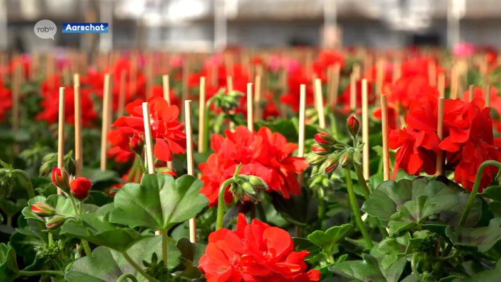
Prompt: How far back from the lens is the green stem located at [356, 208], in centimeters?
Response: Estimated at 92.2 centimeters.

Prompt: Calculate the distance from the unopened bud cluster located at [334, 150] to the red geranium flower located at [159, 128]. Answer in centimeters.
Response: 16.0 centimeters

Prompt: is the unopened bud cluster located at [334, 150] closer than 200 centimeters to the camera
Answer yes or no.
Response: Yes.

